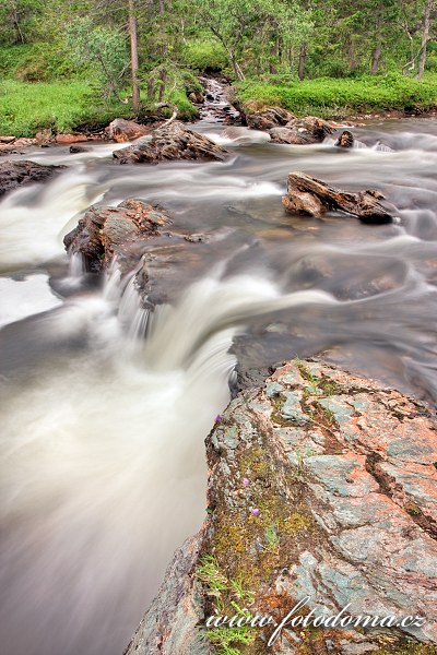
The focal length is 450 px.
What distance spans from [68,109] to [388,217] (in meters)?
17.6

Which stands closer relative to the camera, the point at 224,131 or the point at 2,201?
the point at 2,201

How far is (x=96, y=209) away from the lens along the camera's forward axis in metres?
8.90

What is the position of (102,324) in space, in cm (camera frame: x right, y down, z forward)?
(-183, -4, 708)

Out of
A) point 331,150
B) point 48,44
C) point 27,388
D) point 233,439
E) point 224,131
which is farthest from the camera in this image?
point 48,44

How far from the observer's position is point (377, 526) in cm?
256

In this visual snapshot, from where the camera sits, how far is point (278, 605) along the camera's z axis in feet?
7.27

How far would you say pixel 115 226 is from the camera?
26.8 feet

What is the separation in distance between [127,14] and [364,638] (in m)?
24.6

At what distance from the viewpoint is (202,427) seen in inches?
187

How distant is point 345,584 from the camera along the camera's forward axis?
2.24 m

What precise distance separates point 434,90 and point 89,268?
24.9m

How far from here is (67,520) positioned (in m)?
4.09

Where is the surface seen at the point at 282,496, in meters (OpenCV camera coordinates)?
(0.40, 1.06, 2.84)

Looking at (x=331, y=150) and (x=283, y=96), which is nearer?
(x=331, y=150)

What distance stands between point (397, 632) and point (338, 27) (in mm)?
33383

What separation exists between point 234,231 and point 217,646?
7.37m

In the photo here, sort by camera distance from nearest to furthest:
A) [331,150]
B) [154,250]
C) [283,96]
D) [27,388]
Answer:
[27,388], [154,250], [331,150], [283,96]

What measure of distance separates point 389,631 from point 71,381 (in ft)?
15.5

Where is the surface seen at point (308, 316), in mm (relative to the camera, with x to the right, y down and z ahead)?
(1169, -149, 5844)

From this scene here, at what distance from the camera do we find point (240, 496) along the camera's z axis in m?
2.96

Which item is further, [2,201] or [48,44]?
[48,44]

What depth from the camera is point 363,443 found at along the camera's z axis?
10.6 feet
